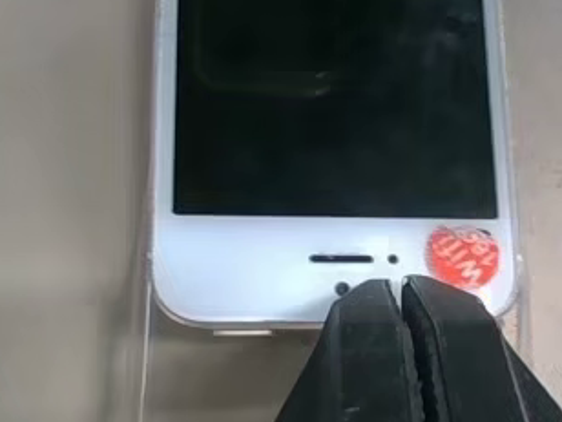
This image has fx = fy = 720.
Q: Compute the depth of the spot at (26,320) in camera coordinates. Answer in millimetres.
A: 112 mm
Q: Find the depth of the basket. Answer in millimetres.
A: No basket visible
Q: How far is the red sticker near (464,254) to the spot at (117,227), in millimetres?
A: 56 mm
